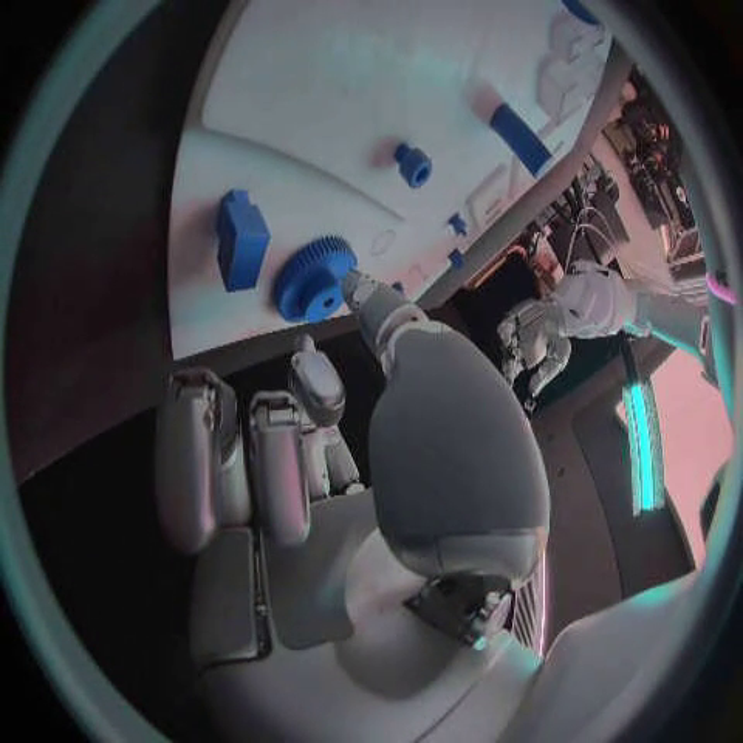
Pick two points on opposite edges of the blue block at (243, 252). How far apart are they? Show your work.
Physical size ≈ 3.3 cm
Edges: (243, 189), (243, 290)
Apparent size = 290 - 189 = 101 px
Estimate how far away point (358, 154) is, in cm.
6.8
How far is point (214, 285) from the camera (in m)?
0.09
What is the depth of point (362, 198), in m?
0.10
